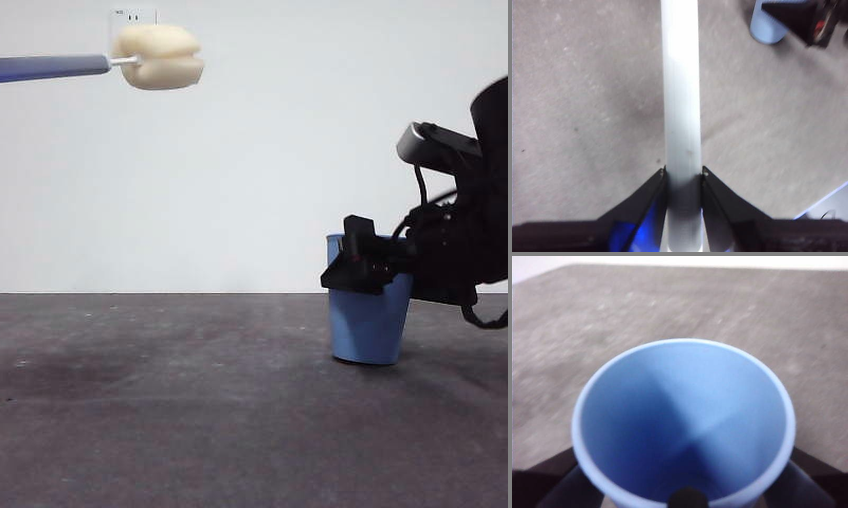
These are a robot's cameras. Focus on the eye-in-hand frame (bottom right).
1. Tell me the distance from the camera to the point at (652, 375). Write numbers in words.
eleven centimetres
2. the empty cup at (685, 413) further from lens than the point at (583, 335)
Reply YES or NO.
NO
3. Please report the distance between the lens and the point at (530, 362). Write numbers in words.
thirty-three centimetres
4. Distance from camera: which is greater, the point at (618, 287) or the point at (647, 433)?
the point at (618, 287)
